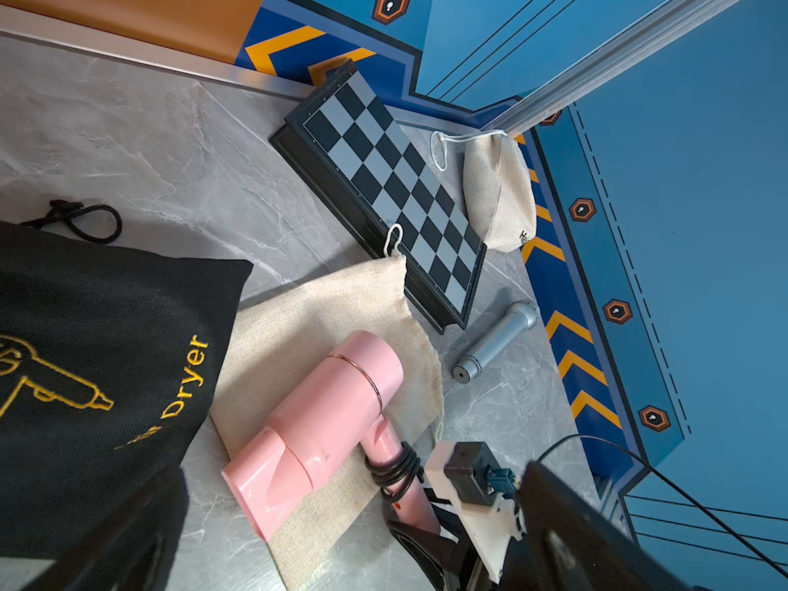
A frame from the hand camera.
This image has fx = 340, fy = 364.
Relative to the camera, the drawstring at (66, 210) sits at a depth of 236 mm.
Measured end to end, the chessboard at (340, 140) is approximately 314 mm.
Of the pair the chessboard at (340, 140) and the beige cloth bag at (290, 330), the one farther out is the chessboard.
